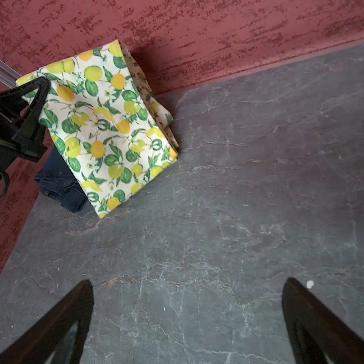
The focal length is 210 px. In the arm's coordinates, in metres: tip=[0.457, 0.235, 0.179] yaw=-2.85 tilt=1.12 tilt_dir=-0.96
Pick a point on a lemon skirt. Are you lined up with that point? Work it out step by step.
Lemon skirt: pixel (106, 127)
Where the gripper would land if it went straight down: (269, 302)
Error right in the image ≈ -0.167 m
Error up in the image ≈ 0.218 m
Image right, in the arm's axes = (cos(yaw), sin(yaw)) = (cos(-2.85), sin(-2.85)) = (-0.958, -0.287)
Image up, in the arm's axes = (-sin(yaw), cos(yaw)) = (0.287, -0.958)
Move = error right × image right + error up × image up = -0.167 × (-0.958, -0.287) + 0.218 × (0.287, -0.958) = (0.223, -0.161) m
Target = tip + move = (0.457, 0.235) + (0.223, -0.161) = (0.680, 0.074) m
Length of the move = √(0.223² + (-0.161)²) = 0.275 m
Lined up (within 0.02 m)? 0.275 ≥ 0.02, so no
